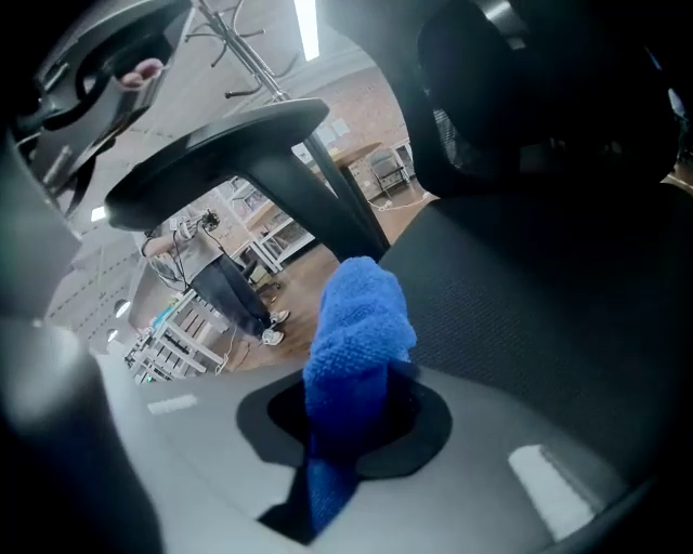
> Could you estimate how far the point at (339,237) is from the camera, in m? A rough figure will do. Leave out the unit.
0.20
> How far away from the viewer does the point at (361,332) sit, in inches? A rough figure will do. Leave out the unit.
3
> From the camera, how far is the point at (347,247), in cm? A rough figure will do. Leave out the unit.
21
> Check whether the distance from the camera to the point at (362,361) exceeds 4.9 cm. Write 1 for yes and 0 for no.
1
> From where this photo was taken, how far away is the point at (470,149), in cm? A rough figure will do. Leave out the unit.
18
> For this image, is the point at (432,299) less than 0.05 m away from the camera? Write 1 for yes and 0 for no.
0
